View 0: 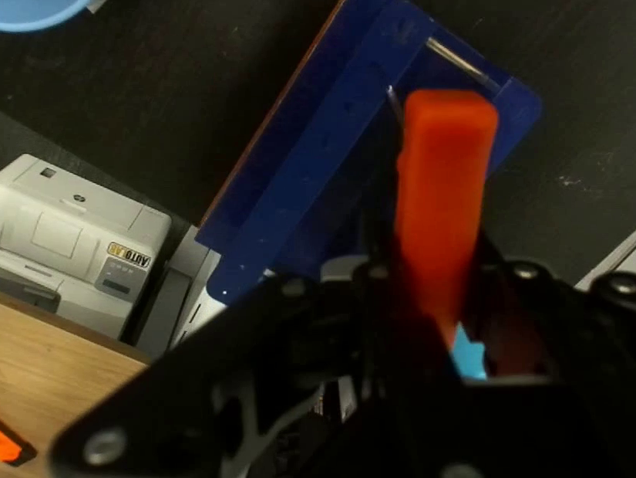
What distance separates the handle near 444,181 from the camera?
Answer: 0.132 meters
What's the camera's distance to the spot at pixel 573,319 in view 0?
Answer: 0.102 meters
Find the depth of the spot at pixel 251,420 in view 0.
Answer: 0.108 meters
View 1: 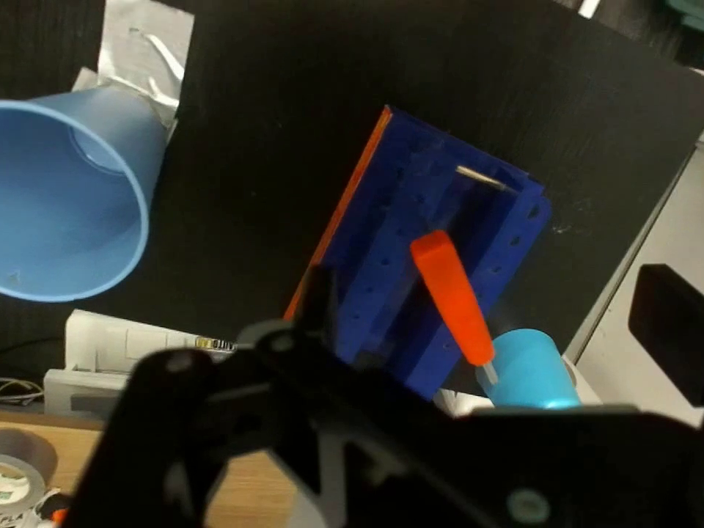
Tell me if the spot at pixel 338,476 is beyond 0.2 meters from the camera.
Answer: no
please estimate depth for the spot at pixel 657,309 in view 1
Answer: 0.140 meters
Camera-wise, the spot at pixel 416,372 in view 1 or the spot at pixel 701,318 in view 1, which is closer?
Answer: the spot at pixel 701,318 in view 1
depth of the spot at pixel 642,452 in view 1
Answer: 0.081 meters
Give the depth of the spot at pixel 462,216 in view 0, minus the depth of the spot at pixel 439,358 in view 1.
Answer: -0.243 meters
